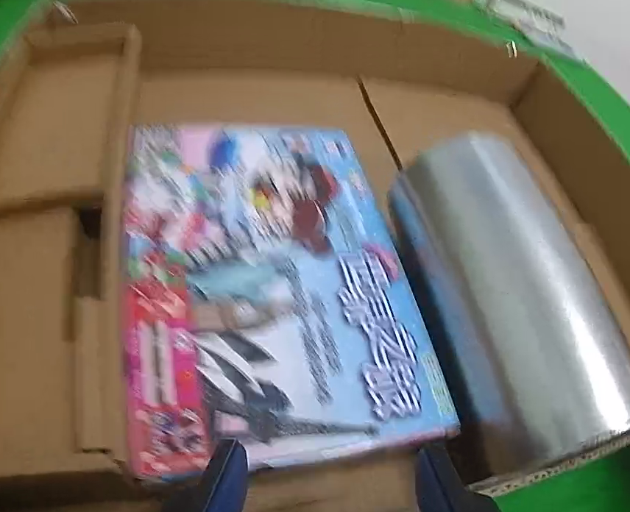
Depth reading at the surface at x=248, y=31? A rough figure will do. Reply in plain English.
Depth: 315 mm.
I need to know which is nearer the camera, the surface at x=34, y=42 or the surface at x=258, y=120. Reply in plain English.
The surface at x=34, y=42 is nearer.
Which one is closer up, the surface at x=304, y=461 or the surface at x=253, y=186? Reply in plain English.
Closer: the surface at x=304, y=461
